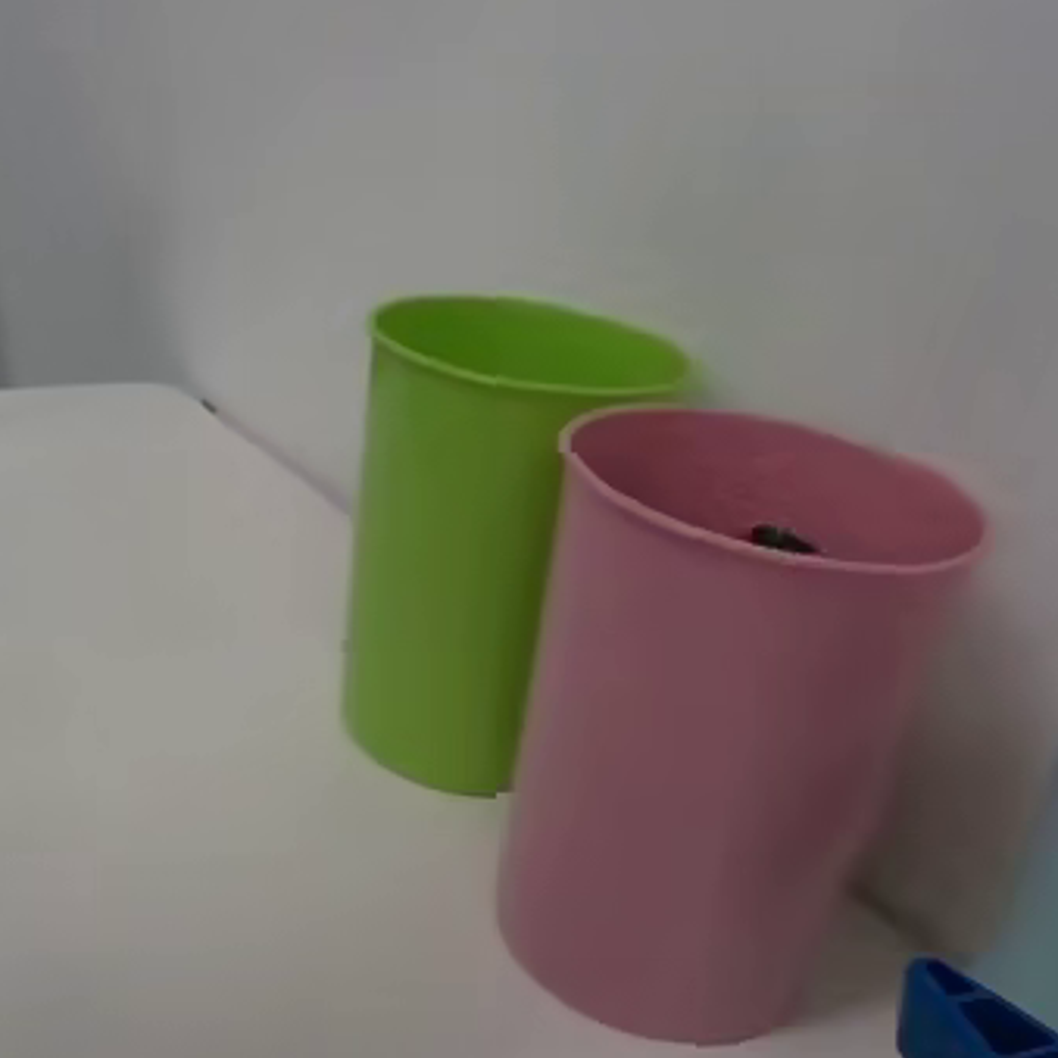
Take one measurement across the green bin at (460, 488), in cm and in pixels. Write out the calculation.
Physical size ≈ 25.9 cm
Edges: (356, 740), (550, 307)
Apparent size = √((550 − 356)² + (740 − 307)²) = 474 px
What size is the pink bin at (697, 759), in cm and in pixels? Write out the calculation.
Physical size ≈ 26.6 cm
Edges: (694, 1042), (782, 424)
Apparent size = √((782 − 694)² + (1042 − 424)²) = 624 px
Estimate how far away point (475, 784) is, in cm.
64.0
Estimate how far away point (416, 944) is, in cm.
53.8
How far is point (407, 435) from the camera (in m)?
0.569
